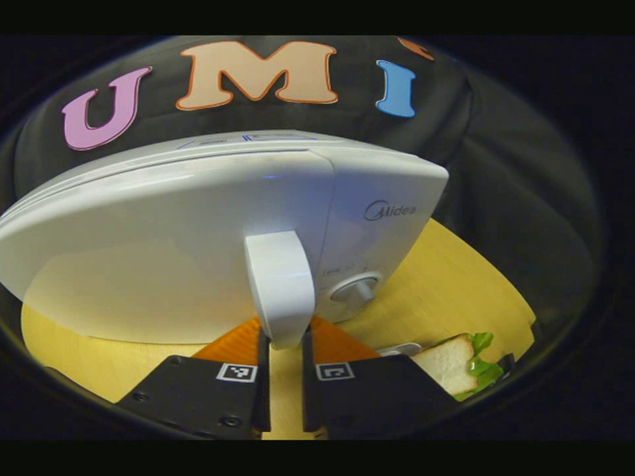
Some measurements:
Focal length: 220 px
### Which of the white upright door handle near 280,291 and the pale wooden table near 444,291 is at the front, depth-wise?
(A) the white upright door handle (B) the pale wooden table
A

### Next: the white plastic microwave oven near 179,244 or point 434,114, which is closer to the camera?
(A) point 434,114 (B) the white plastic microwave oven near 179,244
B

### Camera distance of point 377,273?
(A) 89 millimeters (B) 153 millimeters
B

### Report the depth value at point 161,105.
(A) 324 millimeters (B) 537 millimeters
A

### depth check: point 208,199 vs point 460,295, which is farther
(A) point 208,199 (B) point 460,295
B

